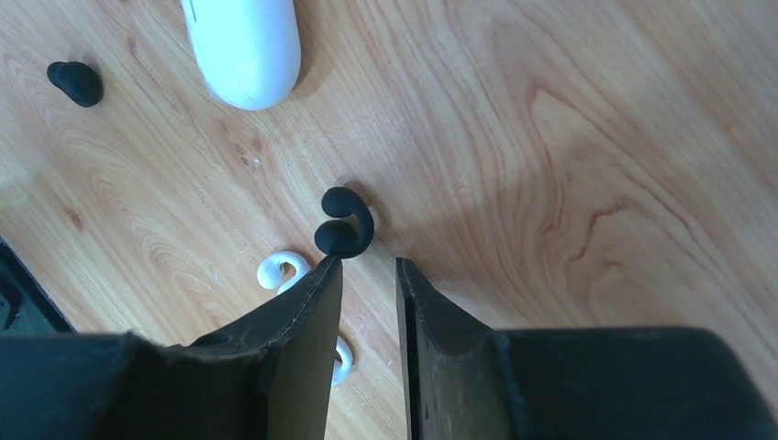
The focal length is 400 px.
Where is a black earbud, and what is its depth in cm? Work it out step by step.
Location: (73, 77)
Opposite edges: (66, 93), (88, 66)
Apparent span = √((88 - 66)² + (93 - 66)²) = 35 px
Actual span ≈ 1.7 cm
Distance from the camera = focal length · actual span / apparent span = 400 · 1.7 / 35 = 19.4 cm
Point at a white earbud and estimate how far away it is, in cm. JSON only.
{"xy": [271, 272], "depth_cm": 17.5}
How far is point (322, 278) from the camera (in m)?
0.12
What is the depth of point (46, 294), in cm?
34.7
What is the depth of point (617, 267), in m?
0.12
